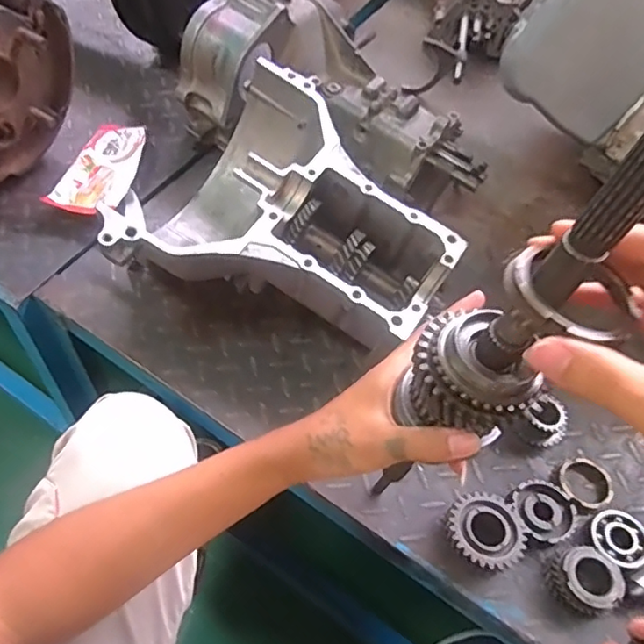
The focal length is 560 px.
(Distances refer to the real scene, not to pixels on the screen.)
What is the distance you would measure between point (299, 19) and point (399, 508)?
1.877 ft

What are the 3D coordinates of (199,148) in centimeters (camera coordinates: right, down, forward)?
(-16.6, -22.4, 75.1)

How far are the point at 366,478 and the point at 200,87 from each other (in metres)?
0.51

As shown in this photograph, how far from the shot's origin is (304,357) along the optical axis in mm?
591

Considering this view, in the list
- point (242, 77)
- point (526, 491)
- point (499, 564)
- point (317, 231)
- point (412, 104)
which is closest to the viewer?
point (499, 564)

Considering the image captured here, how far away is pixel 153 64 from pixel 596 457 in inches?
31.79

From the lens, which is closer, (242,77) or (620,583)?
(620,583)

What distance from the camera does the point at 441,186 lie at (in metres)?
0.74

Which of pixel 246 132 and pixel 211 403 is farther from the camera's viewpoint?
pixel 246 132

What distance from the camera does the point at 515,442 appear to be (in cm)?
56.8

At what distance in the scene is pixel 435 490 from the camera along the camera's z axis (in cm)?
53.4

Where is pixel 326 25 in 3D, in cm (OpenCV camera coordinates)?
(-0.1, -36.0, 74.4)

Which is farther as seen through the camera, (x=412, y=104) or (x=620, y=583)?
(x=412, y=104)

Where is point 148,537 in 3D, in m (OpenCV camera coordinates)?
(-0.131, 0.163, 0.391)

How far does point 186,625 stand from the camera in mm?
1028

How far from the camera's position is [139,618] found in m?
0.46

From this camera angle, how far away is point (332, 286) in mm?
522

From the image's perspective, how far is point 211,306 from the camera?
618 millimetres

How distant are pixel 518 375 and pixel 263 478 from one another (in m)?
0.19

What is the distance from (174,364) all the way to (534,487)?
14.46 inches

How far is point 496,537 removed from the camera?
1.596 feet

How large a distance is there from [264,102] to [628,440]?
1.757 feet

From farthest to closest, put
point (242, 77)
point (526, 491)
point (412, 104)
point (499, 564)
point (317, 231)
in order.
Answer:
point (412, 104) → point (242, 77) → point (317, 231) → point (526, 491) → point (499, 564)
